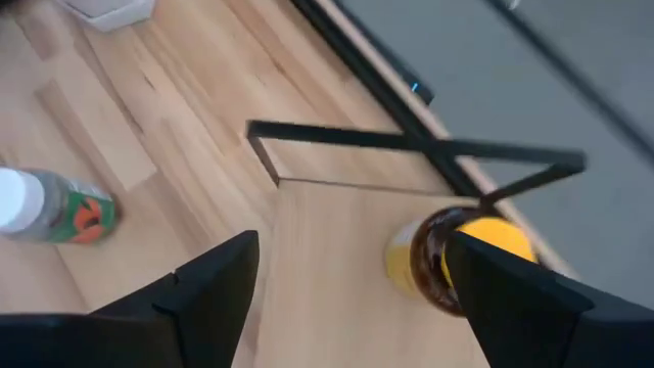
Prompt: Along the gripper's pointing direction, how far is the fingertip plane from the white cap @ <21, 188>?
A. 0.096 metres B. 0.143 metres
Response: B. 0.143 metres

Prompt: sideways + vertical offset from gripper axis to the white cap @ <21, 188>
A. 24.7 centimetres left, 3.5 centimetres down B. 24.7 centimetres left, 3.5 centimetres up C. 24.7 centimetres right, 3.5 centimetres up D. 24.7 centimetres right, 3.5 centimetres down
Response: A. 24.7 centimetres left, 3.5 centimetres down

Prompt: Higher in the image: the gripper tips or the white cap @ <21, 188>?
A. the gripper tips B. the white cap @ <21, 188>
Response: B. the white cap @ <21, 188>

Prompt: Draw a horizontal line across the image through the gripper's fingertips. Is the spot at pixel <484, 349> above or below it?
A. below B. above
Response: A. below

